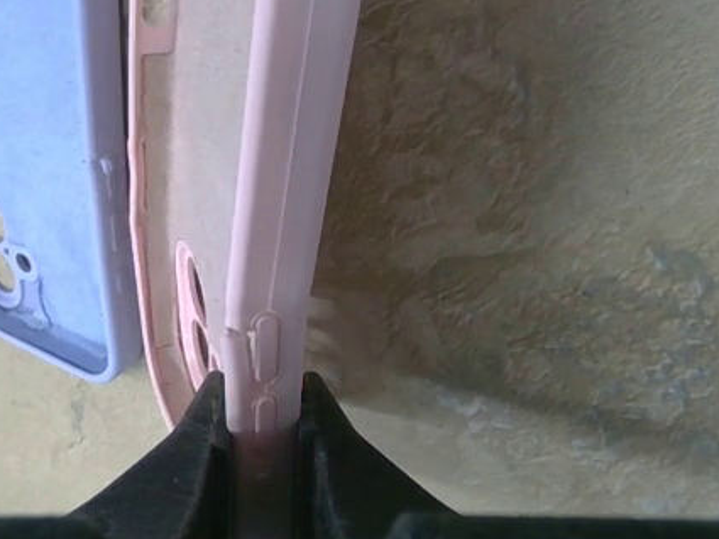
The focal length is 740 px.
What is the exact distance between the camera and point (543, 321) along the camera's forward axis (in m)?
0.136

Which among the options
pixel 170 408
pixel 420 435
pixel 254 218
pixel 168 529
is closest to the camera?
pixel 168 529

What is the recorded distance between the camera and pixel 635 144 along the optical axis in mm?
117

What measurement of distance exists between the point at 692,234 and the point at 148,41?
10.4 cm

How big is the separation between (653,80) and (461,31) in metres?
0.030

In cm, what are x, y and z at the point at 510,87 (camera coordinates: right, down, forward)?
(2.4, -2.9, 12.3)

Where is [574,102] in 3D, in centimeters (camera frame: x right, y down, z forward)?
(3.3, -2.6, 11.9)

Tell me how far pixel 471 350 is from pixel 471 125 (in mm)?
44

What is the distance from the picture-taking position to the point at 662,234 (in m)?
0.121

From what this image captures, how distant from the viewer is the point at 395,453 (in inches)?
6.56

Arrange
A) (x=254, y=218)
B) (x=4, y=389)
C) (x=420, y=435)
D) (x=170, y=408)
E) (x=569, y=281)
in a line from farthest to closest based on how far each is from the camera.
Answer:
(x=4, y=389) > (x=170, y=408) > (x=420, y=435) > (x=569, y=281) > (x=254, y=218)

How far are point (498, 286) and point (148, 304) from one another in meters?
0.086

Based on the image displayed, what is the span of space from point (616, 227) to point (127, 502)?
8.7cm

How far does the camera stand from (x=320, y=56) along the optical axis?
3.17 inches

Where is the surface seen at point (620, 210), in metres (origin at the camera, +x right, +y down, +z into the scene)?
(0.041, -0.009, 0.122)

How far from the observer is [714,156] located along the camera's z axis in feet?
0.371

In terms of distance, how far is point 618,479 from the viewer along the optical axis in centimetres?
14.2

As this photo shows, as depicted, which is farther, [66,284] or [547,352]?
[66,284]

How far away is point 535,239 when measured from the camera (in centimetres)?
13.1

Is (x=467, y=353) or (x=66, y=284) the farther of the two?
(x=66, y=284)

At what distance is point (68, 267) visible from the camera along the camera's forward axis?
7.64 inches

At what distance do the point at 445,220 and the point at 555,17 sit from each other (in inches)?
1.52
